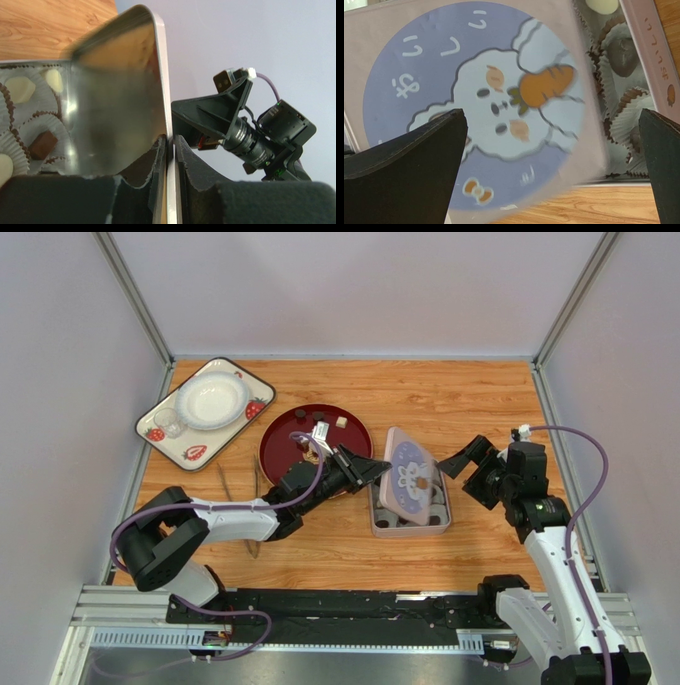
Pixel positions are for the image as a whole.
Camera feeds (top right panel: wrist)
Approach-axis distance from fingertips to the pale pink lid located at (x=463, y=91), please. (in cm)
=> Roughly 5.4 cm.
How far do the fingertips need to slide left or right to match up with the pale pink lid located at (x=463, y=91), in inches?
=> Looks like 2.6 in to the left.
